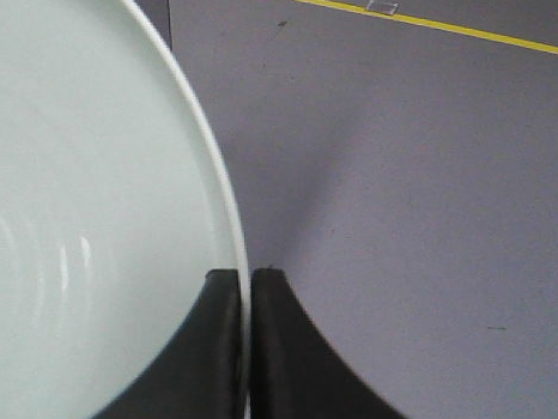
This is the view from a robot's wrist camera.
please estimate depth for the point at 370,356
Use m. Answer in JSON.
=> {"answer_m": 1.25}
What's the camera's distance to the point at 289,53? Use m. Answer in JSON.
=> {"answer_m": 2.11}
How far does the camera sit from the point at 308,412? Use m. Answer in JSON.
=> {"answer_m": 0.07}
